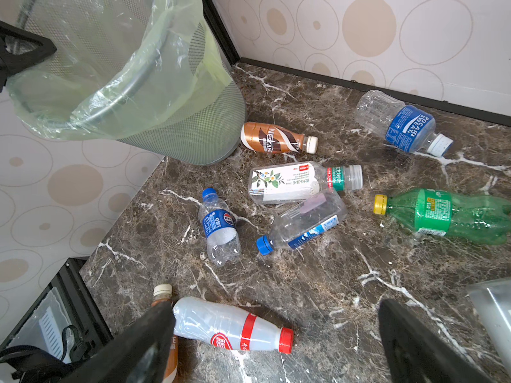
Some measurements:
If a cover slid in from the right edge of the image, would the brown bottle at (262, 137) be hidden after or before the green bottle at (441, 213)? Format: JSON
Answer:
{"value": "after"}
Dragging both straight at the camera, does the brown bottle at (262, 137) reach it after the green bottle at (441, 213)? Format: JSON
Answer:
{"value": "yes"}
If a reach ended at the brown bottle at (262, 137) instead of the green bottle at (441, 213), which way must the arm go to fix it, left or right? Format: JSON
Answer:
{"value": "right"}
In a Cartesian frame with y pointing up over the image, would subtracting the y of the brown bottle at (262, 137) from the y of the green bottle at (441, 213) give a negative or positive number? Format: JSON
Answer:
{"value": "negative"}
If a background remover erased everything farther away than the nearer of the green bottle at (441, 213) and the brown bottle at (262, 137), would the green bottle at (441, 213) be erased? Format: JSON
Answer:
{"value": "no"}
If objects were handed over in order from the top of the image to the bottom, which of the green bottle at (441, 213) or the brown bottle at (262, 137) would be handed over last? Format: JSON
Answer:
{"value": "the green bottle"}
